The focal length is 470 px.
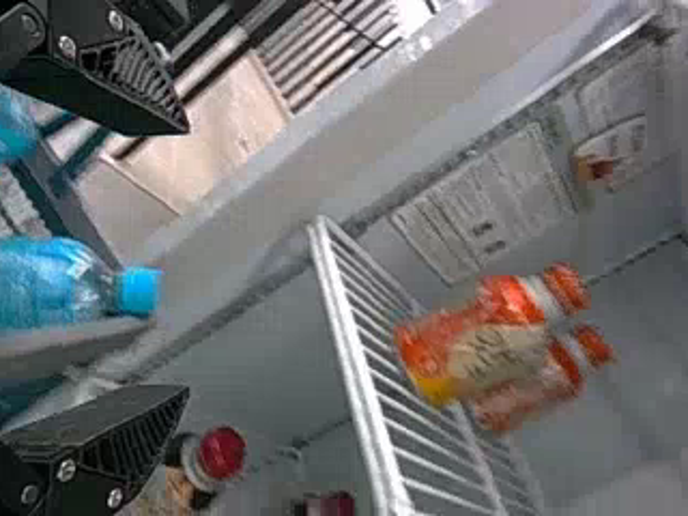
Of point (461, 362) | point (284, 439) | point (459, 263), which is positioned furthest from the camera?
point (284, 439)

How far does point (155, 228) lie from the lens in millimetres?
1252

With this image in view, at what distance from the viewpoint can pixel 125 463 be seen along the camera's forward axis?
125 mm

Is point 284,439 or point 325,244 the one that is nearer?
point 325,244

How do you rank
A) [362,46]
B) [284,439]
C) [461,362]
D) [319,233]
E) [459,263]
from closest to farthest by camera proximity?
[461,362], [319,233], [459,263], [284,439], [362,46]

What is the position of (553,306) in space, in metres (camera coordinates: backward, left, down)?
(-0.301, -0.137, 0.032)

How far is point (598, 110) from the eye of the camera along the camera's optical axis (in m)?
0.373

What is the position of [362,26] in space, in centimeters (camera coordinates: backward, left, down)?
(-384.1, -15.3, -191.7)

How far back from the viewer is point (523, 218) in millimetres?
444

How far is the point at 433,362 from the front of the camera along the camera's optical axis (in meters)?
0.312

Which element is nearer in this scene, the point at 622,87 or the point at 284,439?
the point at 622,87

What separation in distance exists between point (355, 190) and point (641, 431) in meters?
0.383

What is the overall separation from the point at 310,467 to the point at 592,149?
0.530 meters

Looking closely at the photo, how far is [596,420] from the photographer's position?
1.613 ft

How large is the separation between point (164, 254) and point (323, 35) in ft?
12.990

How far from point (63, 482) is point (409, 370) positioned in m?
0.241

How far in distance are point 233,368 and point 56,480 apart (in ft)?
1.367

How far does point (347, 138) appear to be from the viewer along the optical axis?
13.63 inches

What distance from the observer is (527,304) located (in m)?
0.300

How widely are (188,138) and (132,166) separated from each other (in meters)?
0.389

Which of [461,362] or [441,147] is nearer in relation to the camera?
[461,362]

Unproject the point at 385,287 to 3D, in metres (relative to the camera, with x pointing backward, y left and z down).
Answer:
(-0.438, -0.040, 0.027)

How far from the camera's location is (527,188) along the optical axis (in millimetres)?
418
